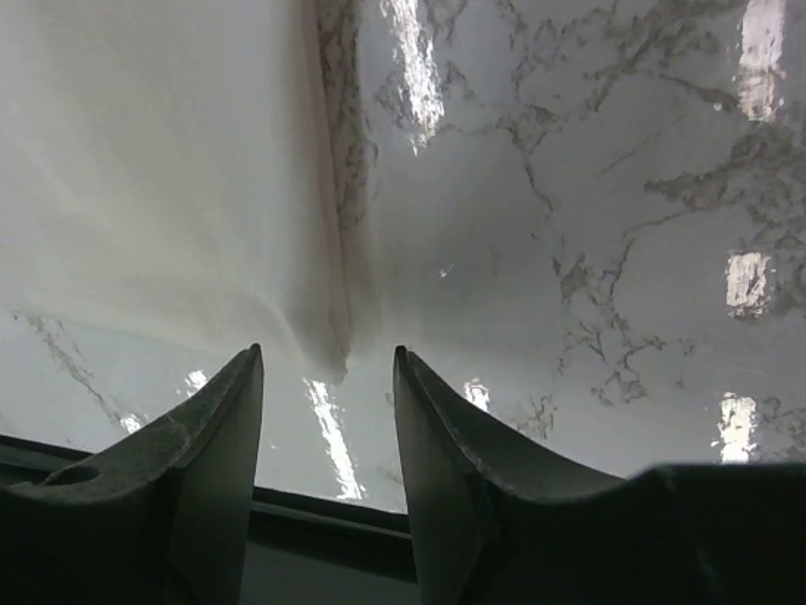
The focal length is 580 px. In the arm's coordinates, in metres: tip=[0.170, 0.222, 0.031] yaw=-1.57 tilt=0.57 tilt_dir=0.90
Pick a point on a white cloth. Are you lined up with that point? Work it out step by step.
White cloth: pixel (99, 147)
Spot straight below the gripper: (359, 322)
Offset right in the image ≈ -0.075 m
Offset up in the image ≈ 0.045 m
Image right, in the arm's axes = (cos(yaw), sin(yaw)) = (cos(-1.57), sin(-1.57)) = (0.001, -1.000)
Image up, in the arm's axes = (-sin(yaw), cos(yaw)) = (1.000, 0.001)
Move = offset right × image right + offset up × image up = -0.075 × (0.001, -1.000) + 0.045 × (1.000, 0.001) = (0.045, 0.075) m
New position = tip + move = (0.170, 0.222) + (0.045, 0.075) = (0.215, 0.297) m
Distance to move = √(0.045² + 0.075²) = 0.087 m
Lined up (within 0.02 m)? 0.087 ≥ 0.02, so no
